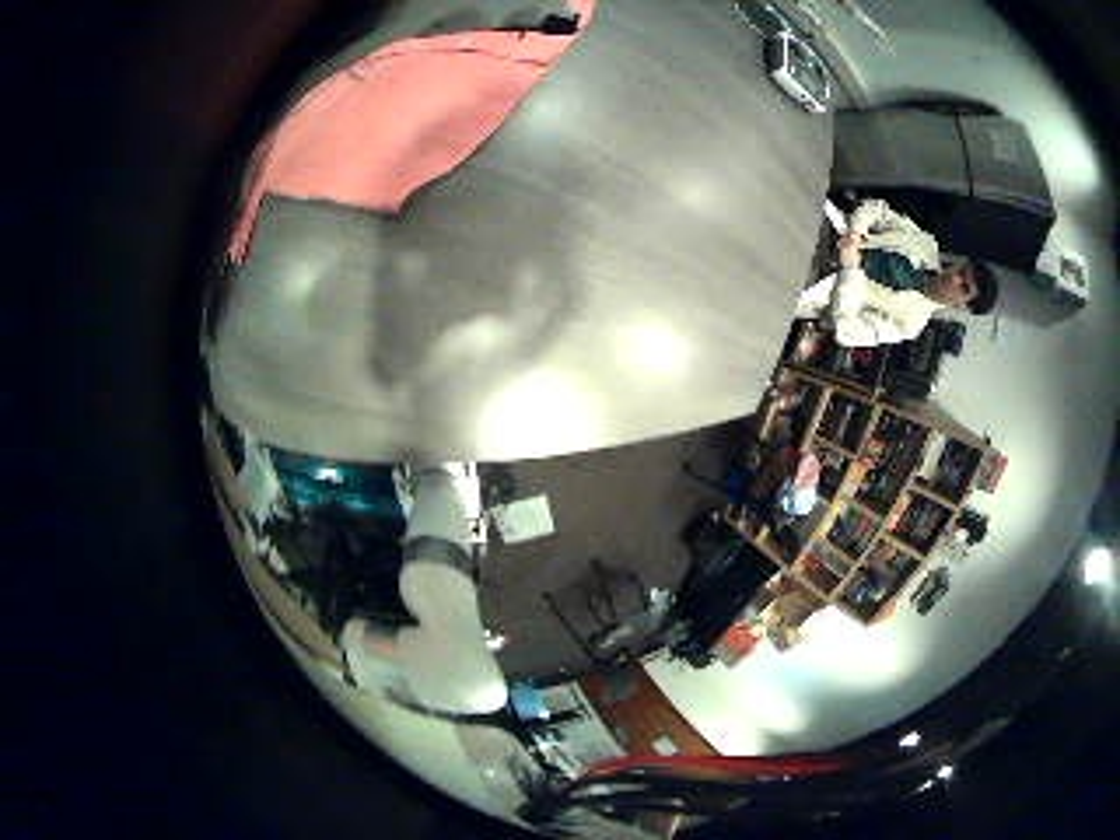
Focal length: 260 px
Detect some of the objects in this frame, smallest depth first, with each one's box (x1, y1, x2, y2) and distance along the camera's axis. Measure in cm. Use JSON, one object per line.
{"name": "white box", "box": [490, 494, 556, 542], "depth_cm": 111.4}
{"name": "black chair", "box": [672, 525, 774, 668], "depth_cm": 197.2}

